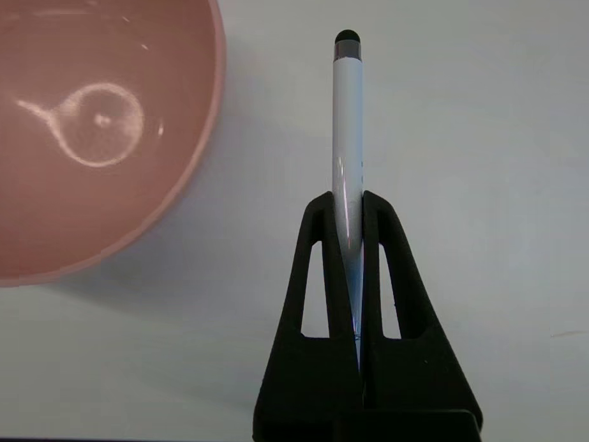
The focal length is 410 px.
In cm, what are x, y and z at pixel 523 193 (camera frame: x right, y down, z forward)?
(12.9, -1.5, 22.8)

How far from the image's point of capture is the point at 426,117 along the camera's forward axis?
0.764 feet

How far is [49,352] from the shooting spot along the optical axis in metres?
0.219

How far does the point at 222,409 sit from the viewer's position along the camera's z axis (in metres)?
0.215

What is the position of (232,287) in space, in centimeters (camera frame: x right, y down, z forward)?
(-3.3, 3.6, 22.2)

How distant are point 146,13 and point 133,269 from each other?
5.09 inches

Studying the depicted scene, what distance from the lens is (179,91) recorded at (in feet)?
0.664

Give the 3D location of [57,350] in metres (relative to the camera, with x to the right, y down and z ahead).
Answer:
(-0.125, 0.068, 0.219)

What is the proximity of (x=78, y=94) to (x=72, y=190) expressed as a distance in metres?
0.052

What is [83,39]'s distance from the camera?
0.694 ft

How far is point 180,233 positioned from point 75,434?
11.7cm

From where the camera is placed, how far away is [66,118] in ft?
0.690

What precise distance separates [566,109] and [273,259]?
0.622 feet

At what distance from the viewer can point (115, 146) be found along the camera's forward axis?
8.29 inches

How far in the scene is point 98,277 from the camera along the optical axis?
22.3 cm

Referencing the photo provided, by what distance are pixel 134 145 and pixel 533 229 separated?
219 mm

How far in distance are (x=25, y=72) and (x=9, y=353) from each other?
14.5cm

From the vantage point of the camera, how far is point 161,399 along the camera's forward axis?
0.216 meters
